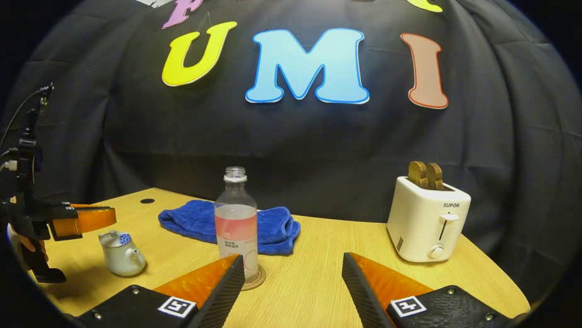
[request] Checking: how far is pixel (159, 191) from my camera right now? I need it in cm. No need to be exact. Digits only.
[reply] 72
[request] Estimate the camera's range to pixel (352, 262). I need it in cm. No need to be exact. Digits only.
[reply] 12
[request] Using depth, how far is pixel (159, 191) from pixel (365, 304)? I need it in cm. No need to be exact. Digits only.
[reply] 88
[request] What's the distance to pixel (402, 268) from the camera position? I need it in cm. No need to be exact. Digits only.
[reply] 28
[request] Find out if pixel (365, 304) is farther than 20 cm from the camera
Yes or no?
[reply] No
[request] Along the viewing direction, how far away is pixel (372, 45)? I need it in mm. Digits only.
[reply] 505
